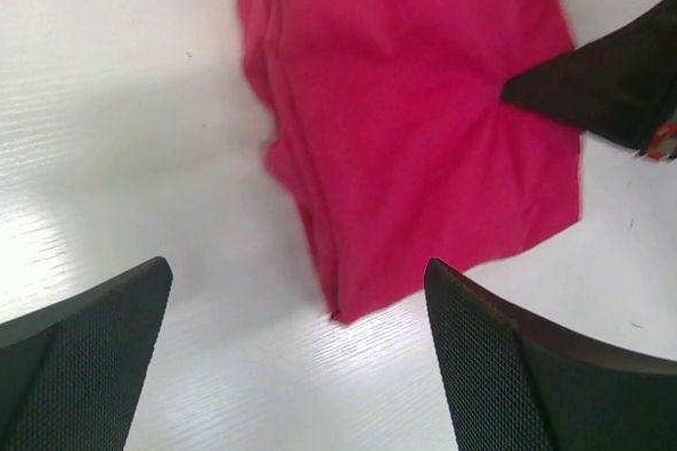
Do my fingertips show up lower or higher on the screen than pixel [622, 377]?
Higher
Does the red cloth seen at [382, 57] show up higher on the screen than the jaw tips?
Yes
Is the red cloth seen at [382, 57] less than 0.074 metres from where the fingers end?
No
